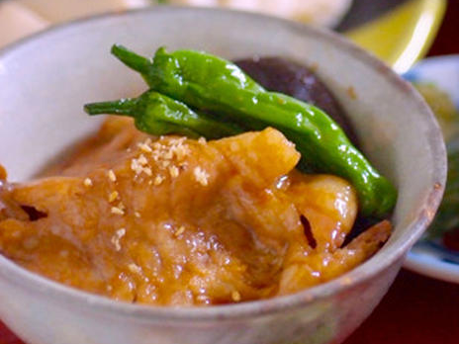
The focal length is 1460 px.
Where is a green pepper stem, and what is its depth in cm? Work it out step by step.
Location: (112, 107)
Edge pixels: (84, 109), (136, 106)
Span in pixels = sqrt((136 - 84)^2 + (109 - 106)^2) = 52 px
True span: about 1.3 cm
Depth = focal length * true span / span in pixels = 1460 * 1.3 / 52 = 36.5 cm
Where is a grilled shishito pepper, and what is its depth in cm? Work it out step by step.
Location: (251, 114)
Edge pixels: (112, 48), (394, 188)
Span in pixels = sqrt((394 - 112)^2 + (188 - 48)^2) = 315 px
True span: about 7.9 cm
Depth = focal length * true span / span in pixels = 1460 * 7.9 / 315 = 36.6 cm
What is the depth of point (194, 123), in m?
0.367
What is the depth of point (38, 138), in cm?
38.9
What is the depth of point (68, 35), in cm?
39.2
